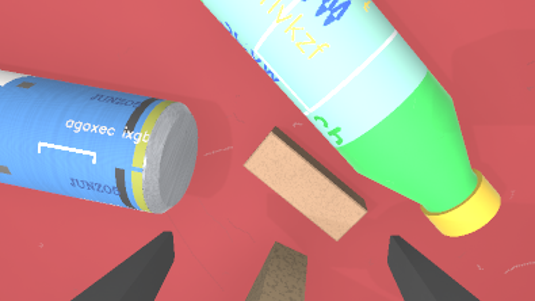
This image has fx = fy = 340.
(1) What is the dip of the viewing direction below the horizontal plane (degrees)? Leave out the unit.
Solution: 73
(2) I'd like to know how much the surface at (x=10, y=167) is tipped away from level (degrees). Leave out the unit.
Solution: 19
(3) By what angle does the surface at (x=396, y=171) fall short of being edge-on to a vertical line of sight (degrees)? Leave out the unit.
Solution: 55
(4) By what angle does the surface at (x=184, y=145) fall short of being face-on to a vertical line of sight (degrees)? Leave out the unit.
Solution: 90
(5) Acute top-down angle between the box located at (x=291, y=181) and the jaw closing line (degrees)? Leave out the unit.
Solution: 38
